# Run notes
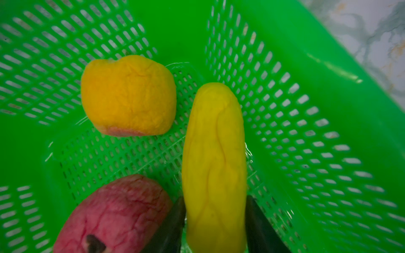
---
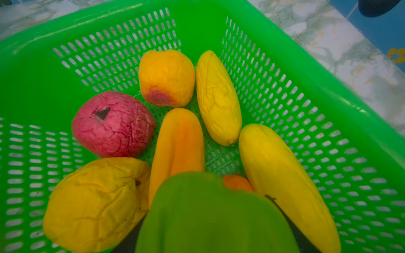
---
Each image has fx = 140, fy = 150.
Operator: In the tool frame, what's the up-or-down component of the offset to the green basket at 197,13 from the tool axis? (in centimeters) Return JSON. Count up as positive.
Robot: {"up_cm": 12.2}
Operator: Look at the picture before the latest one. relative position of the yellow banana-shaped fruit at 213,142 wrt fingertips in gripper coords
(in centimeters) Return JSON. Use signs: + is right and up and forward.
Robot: {"right_cm": 0.1, "up_cm": 3.9, "forward_cm": 1.0}
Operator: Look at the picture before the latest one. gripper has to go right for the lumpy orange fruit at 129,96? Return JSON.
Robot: {"answer": false}
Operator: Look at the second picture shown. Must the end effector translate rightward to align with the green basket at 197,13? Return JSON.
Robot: {"answer": false}
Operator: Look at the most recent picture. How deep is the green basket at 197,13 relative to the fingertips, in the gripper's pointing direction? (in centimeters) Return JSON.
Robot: {"answer_cm": 15.3}
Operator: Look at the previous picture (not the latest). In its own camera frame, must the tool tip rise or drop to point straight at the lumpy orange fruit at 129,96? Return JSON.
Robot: {"answer": "up"}
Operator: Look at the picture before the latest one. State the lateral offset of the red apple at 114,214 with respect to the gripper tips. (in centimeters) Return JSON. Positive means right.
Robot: {"right_cm": -5.9}
